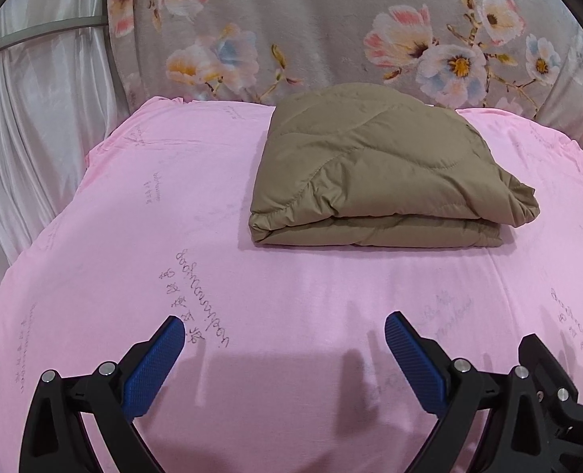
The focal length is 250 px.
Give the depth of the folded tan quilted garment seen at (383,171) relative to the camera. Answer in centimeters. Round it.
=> 16 centimeters
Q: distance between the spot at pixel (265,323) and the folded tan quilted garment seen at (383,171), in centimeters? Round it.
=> 13 centimeters
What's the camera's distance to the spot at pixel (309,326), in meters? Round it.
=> 0.14 meters
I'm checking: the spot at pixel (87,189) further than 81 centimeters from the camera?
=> no
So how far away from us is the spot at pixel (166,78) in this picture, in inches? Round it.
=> 21 inches
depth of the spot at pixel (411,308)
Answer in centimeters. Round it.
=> 14 centimeters
